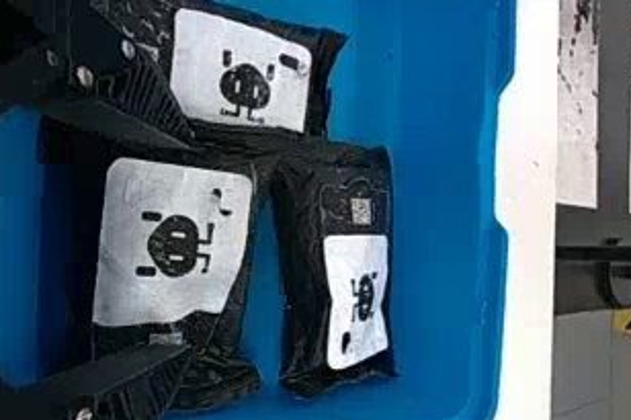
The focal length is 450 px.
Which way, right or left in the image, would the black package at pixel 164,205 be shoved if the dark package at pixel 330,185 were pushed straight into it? Left
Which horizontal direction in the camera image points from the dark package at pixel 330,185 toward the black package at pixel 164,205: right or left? Left
